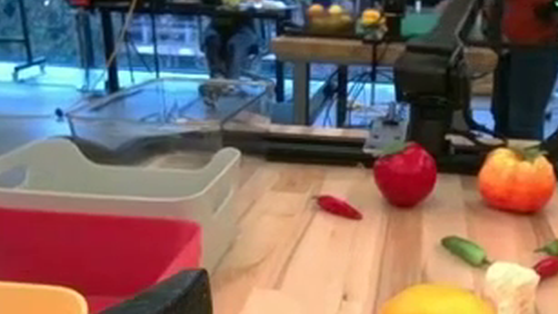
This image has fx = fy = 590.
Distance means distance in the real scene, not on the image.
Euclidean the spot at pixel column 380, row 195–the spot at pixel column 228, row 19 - 348.9 cm
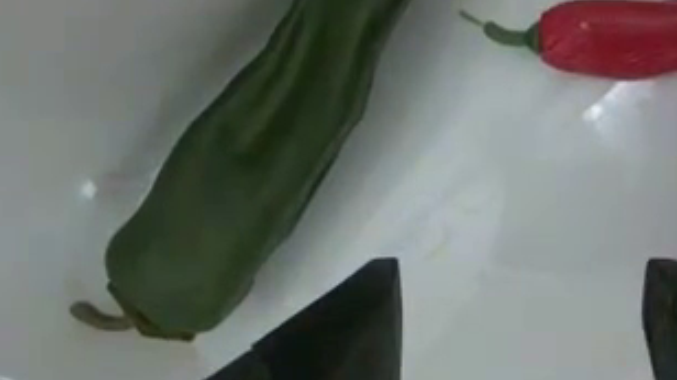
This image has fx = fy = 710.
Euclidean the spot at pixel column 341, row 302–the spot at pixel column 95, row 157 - 11.8 cm
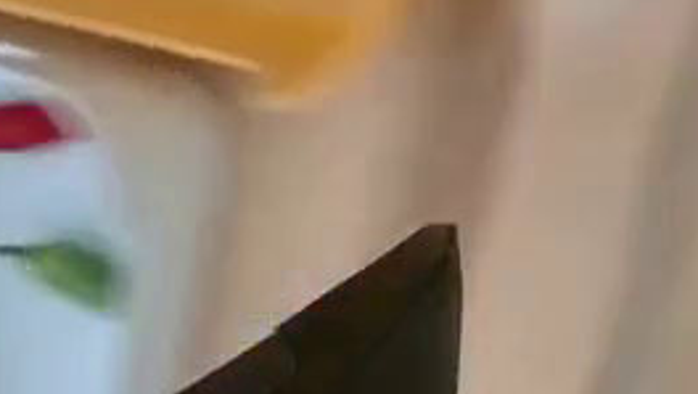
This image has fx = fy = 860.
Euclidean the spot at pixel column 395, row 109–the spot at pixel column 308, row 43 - 3.6 cm
